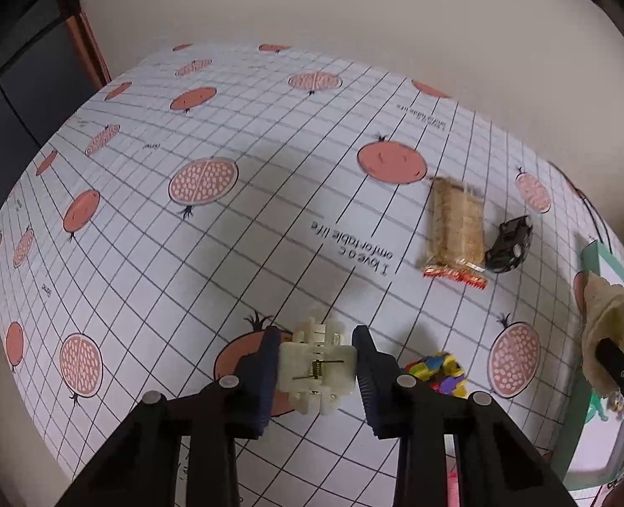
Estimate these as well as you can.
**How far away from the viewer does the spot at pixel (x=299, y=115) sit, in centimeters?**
Approximately 26.3 cm.

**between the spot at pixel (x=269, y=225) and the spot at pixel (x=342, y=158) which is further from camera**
The spot at pixel (x=342, y=158).

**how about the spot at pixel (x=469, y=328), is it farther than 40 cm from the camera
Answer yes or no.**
No.

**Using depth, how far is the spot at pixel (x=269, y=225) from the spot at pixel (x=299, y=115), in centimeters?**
Approximately 14.9 cm.

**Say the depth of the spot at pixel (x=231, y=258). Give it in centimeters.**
Approximately 18.9 cm.

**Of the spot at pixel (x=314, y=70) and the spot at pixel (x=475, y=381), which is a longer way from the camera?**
The spot at pixel (x=314, y=70).

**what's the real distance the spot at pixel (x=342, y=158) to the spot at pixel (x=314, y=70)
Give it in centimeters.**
Approximately 20.5 cm.

